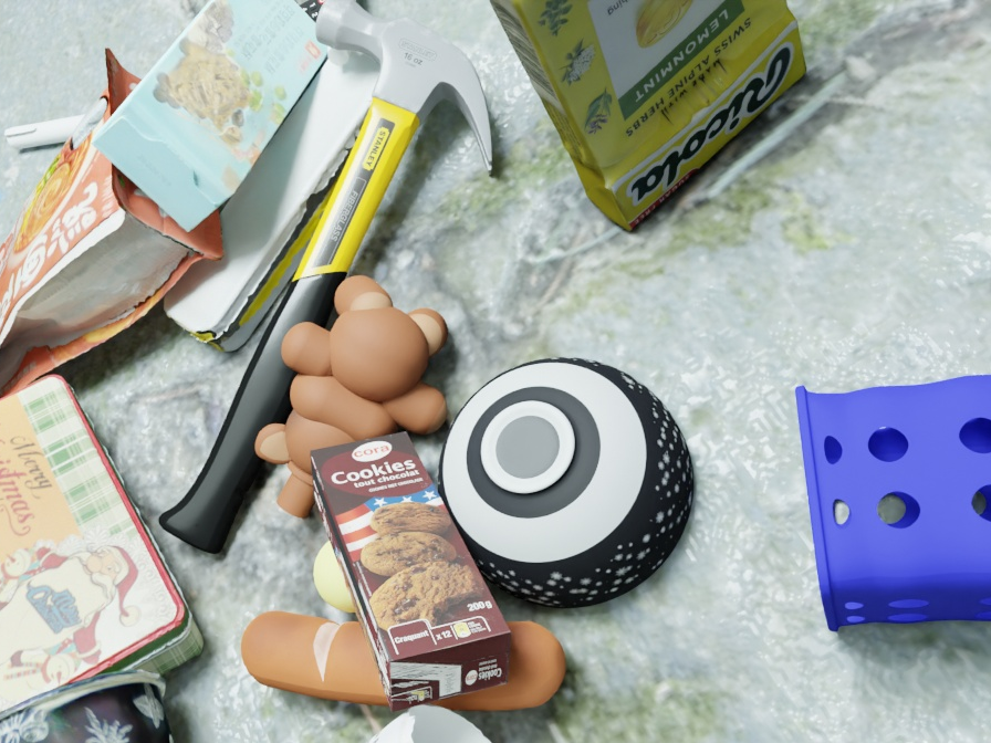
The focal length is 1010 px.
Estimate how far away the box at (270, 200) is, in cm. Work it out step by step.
Opposite edges: (374, 58), (196, 338)
True size ~ 20.5 cm
Apparent size = sqrt((374 - 196)**2 + (338 - 58)**2) = 332 px
Distance from the camera = focal length * true size / apparent size = 1010 * 20.5 / 332 = 62.4 cm
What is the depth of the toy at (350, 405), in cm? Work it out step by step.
Opposite edges: (437, 312), (285, 511)
True size ~ 13.4 cm
Apparent size = sqrt((437 - 285)**2 + (511 - 312)**2) = 250 px
Distance from the camera = focal length * true size / apparent size = 1010 * 13.4 / 250 = 54.1 cm
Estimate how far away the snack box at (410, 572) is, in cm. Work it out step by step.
Opposite edges: (367, 439), (459, 695)
True size ~ 12.6 cm
Apparent size = sqrt((459 - 367)**2 + (695 - 439)**2) = 272 px
Distance from the camera = focal length * true size / apparent size = 1010 * 12.6 / 272 = 46.8 cm
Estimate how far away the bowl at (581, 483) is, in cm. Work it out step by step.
Opposite edges: (438, 479), (694, 479)
True size ~ 11.9 cm
Apparent size = 694 - 438 = 256 px
Distance from the camera = focal length * true size / apparent size = 1010 * 11.9 / 256 = 46.9 cm
